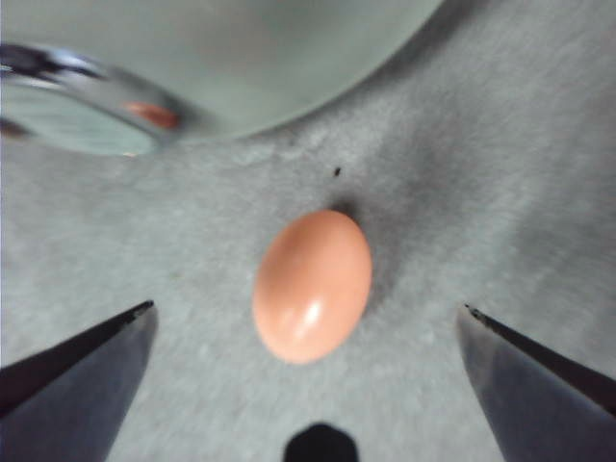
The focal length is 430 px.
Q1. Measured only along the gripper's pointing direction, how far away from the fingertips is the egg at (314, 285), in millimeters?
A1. 16 millimeters

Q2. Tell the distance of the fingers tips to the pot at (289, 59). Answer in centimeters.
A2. 7.3 centimeters

